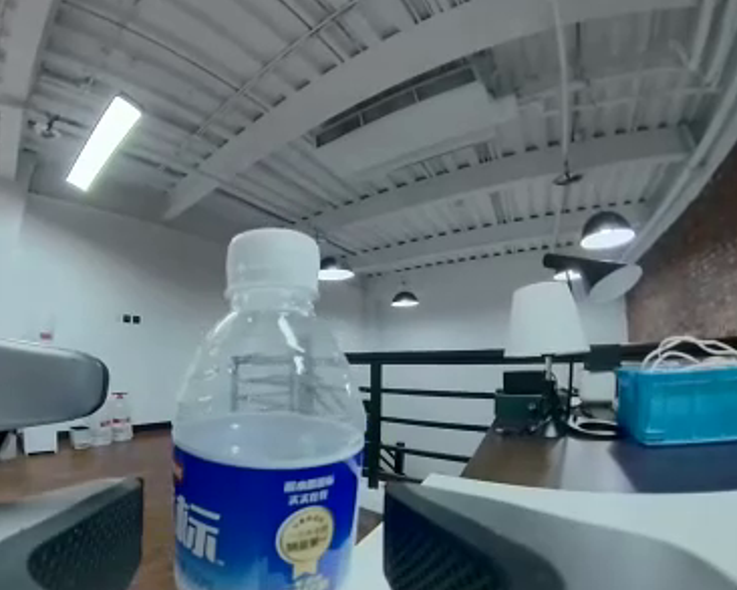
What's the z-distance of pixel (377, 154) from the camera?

2.46 metres

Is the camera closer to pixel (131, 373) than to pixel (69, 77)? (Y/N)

N

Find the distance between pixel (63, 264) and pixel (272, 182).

2.38 metres

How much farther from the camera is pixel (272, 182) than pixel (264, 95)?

1.15 metres

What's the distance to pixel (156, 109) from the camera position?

1.82 metres

